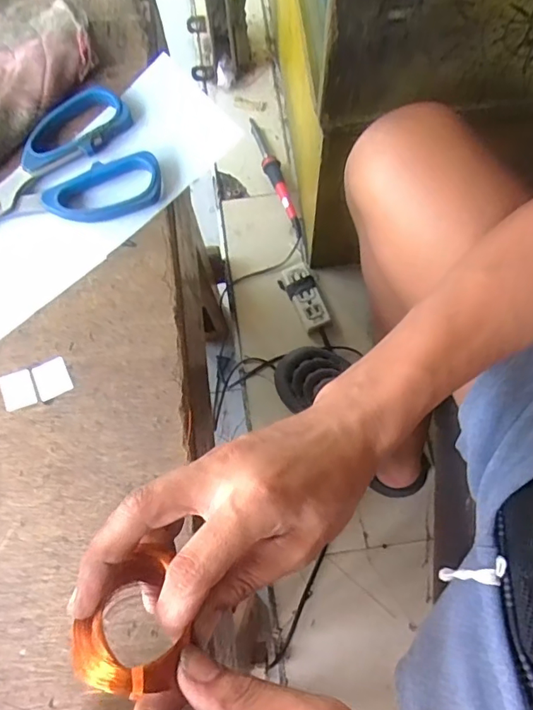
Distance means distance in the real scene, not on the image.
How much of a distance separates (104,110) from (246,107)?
665 millimetres

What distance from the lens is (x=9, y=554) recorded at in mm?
286

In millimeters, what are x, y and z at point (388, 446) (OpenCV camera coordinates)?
(66, 52, 270)

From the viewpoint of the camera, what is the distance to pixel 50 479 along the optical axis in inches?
11.73

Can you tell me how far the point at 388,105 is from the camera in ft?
1.66

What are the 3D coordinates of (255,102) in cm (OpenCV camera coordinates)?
(-1.8, -45.2, 96.9)

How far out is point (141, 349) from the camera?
31.9 centimetres

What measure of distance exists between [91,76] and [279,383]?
48.8 cm

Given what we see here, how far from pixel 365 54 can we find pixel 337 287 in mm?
441

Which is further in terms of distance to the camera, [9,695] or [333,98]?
[333,98]

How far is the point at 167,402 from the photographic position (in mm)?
309

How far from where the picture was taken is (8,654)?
27.1cm

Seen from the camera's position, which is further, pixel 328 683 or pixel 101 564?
pixel 328 683

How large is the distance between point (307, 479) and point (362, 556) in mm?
573

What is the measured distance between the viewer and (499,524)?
396 mm

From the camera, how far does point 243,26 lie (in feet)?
3.04

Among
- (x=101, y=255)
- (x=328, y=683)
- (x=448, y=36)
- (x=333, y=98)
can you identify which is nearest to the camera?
(x=101, y=255)

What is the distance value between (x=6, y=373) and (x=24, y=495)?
0.250 ft

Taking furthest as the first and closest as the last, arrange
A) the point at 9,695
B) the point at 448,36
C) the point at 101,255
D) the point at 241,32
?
the point at 241,32 → the point at 448,36 → the point at 101,255 → the point at 9,695

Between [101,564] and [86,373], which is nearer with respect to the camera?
[101,564]

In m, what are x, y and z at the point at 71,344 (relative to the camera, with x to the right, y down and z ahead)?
(-0.122, -0.004, 0.321)

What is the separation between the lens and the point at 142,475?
296 millimetres

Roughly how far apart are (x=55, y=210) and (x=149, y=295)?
0.08m
